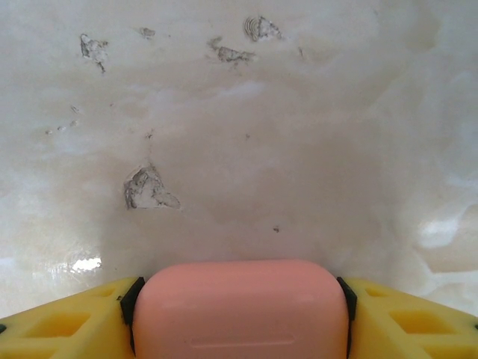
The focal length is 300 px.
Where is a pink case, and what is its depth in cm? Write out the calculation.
Location: (264, 310)
Endpoints: (135, 309), (346, 309)
Size in pixels = 346 - 135 = 211 px
Physical size ≈ 5.5 cm
Distance = focal length · physical size / size in pixels = 300 · 5.5 / 211 = 7.8 cm
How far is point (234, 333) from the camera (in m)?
0.073
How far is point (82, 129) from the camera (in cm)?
8.4
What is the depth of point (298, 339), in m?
0.073
